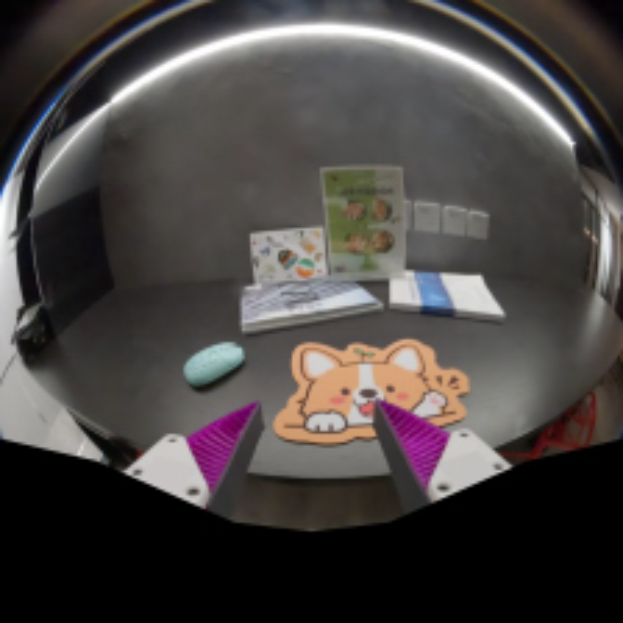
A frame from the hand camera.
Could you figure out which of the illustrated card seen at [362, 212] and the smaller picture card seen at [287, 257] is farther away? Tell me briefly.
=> It's the smaller picture card.
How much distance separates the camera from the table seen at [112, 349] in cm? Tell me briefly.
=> Roughly 41.1 cm from the viewpoint.
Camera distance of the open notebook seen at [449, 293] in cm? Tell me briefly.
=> About 53.4 cm from the camera.
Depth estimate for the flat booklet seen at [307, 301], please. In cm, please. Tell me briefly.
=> About 54.6 cm.
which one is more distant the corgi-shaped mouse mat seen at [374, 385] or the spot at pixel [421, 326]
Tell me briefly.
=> The spot at pixel [421, 326] is the farther one.
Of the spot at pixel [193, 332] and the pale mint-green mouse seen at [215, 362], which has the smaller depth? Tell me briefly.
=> the pale mint-green mouse seen at [215, 362]
